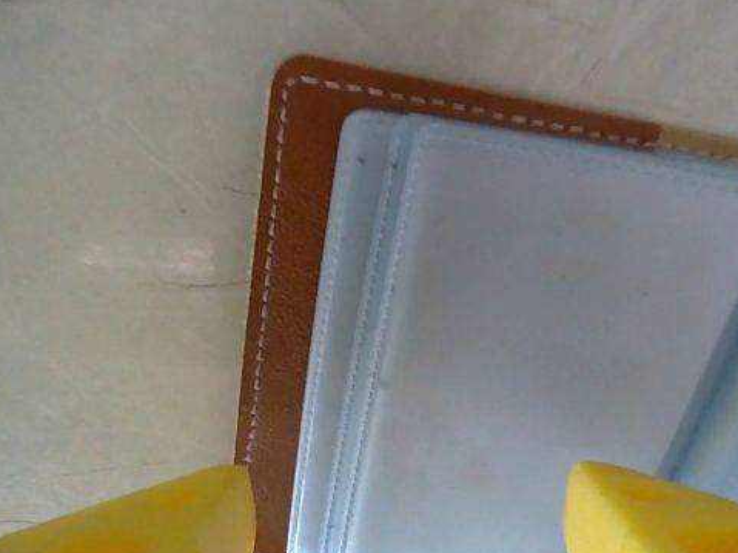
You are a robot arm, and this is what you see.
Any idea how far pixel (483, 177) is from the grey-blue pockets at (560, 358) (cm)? 3.5
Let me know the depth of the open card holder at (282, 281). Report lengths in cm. 10.5
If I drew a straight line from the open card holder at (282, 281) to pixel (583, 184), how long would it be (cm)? 5.2
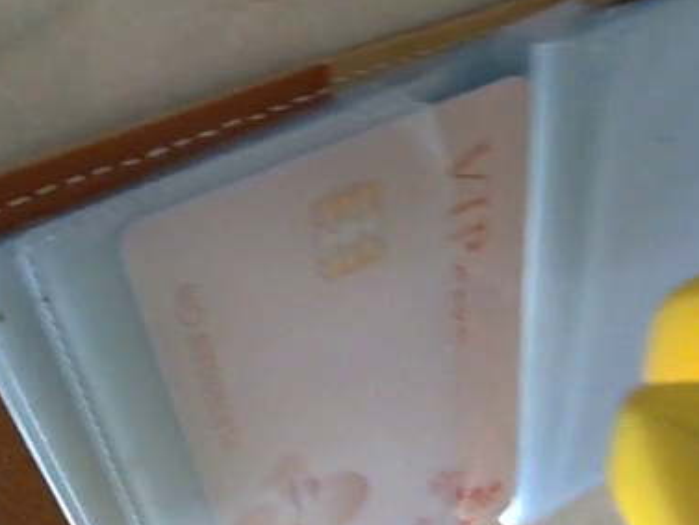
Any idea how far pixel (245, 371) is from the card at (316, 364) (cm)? 1.0
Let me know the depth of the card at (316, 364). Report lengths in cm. 9.2
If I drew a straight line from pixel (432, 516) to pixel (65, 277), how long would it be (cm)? 8.0
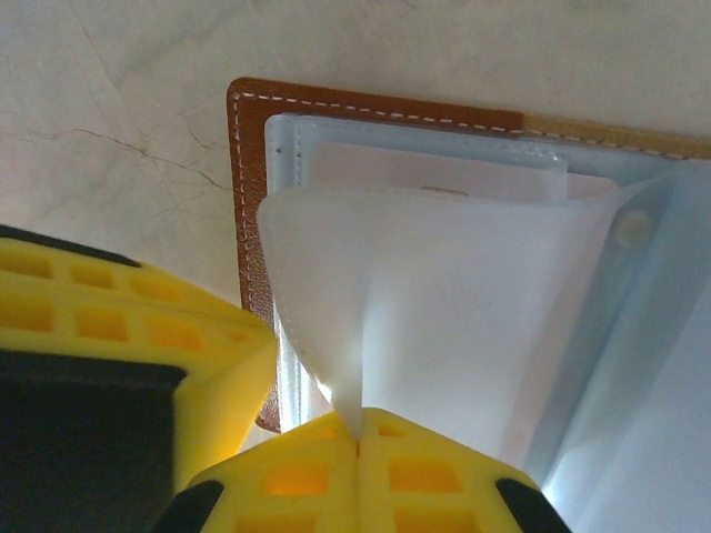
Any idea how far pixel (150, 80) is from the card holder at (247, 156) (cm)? 3.1
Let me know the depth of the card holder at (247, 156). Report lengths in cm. 10.3
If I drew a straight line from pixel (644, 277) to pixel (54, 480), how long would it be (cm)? 10.0
